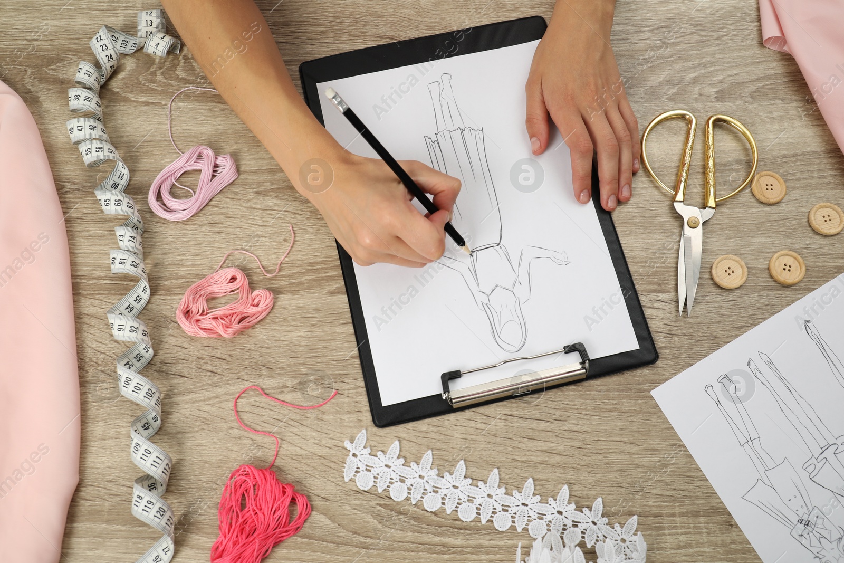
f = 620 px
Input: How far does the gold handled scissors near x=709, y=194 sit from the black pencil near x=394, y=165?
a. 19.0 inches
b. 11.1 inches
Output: b
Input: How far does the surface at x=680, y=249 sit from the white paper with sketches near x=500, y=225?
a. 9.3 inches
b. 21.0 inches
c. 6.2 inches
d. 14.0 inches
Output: c
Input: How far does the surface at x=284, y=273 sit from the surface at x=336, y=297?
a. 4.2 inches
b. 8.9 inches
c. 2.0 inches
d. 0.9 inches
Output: c
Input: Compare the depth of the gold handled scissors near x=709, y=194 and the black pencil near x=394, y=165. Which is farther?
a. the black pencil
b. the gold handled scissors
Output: b
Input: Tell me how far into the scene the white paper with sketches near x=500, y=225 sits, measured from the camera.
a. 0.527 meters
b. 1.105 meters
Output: a
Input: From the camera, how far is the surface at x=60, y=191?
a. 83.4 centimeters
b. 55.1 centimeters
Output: b
